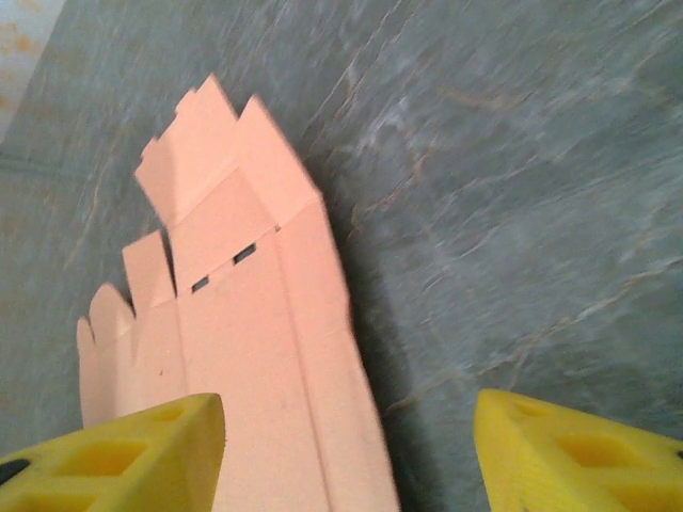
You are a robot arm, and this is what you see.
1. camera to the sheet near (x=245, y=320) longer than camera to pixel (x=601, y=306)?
yes
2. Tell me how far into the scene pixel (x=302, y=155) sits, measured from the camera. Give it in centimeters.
The camera is 18.2 cm from pixel (x=302, y=155).
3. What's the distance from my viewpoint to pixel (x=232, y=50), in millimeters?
Its depth is about 227 mm.
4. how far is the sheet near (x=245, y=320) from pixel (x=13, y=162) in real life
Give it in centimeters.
Around 64.7 cm.
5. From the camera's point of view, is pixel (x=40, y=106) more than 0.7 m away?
no
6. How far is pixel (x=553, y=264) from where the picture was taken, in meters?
It's about 0.111 m away.
